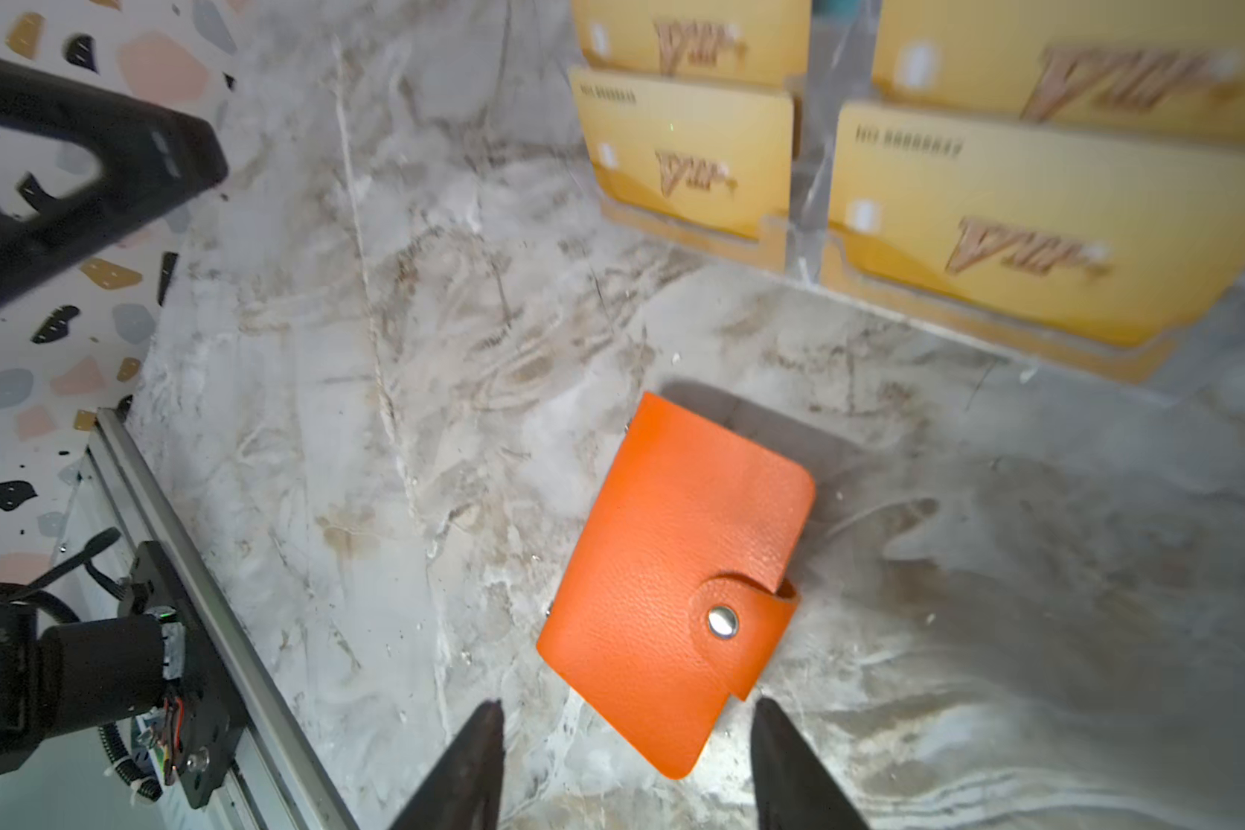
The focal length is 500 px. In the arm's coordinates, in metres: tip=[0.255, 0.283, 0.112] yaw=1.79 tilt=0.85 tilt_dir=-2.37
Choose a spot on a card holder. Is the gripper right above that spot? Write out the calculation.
Card holder: at (666, 581)
Where the gripper would land: (742, 664)
Gap right in the picture: about -0.026 m
Gap up in the picture: about 0.023 m
Picture right, in the arm's axes = (cos(yaw), sin(yaw)) = (cos(1.79), sin(1.79)) = (-0.217, 0.976)
Picture up, in the arm's axes = (-sin(yaw), cos(yaw)) = (-0.976, -0.217)
Move = gap right * picture right + gap up * picture up = -0.026 * (-0.217, 0.976) + 0.023 * (-0.976, -0.217) = (-0.017, -0.030) m
New position = tip + move = (0.255, 0.283) + (-0.017, -0.030) = (0.238, 0.253) m
Length of the move = sqrt((-0.017)^2 + (-0.030)^2) = 0.034 m
Lined up (within 0.02 m)? 0.034 >= 0.02, so no
